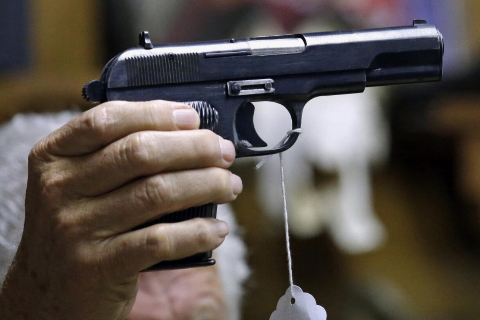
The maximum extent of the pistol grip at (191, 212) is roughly 3 inches.
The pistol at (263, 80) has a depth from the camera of 17 inches.
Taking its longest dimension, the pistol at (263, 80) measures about 8 inches.
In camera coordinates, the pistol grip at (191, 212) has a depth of 16 inches.
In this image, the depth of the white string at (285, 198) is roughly 17 inches.
